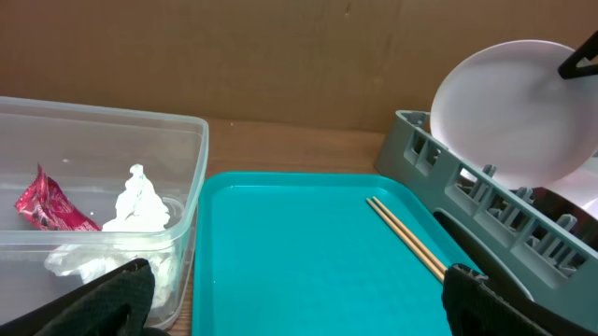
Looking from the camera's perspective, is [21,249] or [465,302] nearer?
[465,302]

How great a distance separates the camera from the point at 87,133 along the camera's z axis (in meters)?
0.312

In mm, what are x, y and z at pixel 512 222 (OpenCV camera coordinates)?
(232, 58, 328)

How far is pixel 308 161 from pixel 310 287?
0.837 ft

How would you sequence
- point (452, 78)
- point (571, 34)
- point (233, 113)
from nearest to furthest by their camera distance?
point (452, 78), point (233, 113), point (571, 34)

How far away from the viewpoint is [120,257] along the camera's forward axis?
19.1 centimetres

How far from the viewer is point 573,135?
0.355m

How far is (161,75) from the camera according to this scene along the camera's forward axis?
537 mm

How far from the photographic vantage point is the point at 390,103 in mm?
648

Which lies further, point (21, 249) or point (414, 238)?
point (414, 238)

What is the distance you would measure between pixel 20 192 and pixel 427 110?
0.701 metres

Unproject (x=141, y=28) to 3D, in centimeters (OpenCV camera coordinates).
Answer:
(-25.9, -23.1, 49.3)

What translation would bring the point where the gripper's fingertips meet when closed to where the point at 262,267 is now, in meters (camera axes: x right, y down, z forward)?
(-0.037, 0.065, 0.209)

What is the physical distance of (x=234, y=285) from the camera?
0.281 meters

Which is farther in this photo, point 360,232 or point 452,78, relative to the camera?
point 452,78

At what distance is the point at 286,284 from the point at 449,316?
21.7 centimetres

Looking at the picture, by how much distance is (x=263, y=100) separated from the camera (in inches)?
23.42

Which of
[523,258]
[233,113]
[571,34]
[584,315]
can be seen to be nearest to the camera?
[584,315]

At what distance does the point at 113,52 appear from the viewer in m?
0.506

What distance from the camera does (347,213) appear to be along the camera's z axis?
1.326 feet

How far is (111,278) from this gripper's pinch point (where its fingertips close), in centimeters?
5.1

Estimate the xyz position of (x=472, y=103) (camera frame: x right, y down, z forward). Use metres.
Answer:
(0.232, -0.089, 0.405)

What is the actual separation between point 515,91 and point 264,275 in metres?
0.373

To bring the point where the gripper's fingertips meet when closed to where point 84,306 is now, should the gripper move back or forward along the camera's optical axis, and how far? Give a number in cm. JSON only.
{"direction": "back", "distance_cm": 3.0}

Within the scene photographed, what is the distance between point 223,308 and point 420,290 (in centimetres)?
19.7

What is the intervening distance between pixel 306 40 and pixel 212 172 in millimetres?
297

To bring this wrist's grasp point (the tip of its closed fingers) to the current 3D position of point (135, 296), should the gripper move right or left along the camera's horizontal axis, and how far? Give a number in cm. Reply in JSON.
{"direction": "left", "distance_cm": 4.5}
